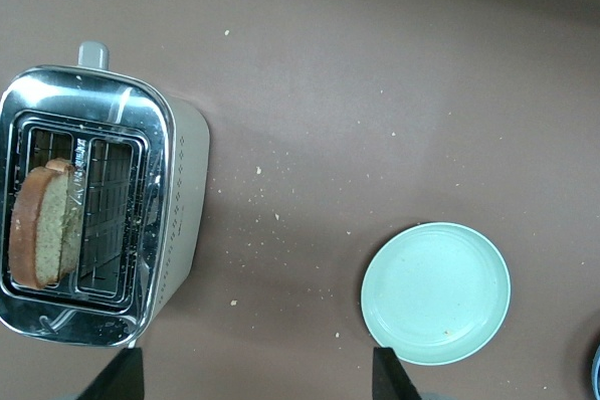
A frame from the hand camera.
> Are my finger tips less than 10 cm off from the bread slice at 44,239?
No.
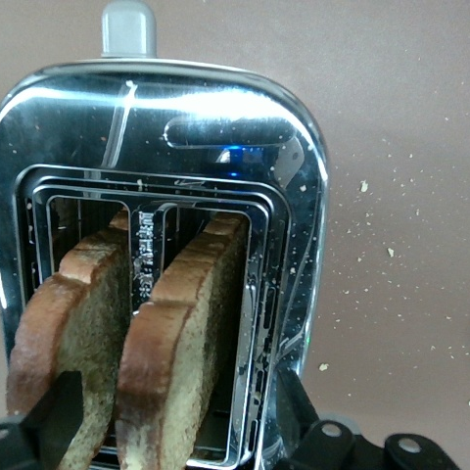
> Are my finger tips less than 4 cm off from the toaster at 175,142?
No.
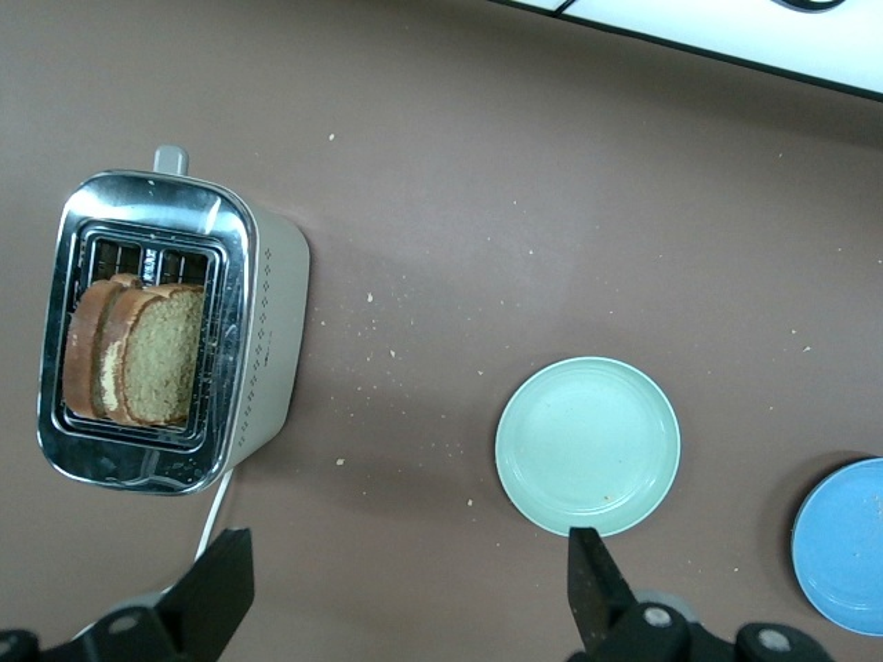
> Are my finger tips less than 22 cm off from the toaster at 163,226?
No.
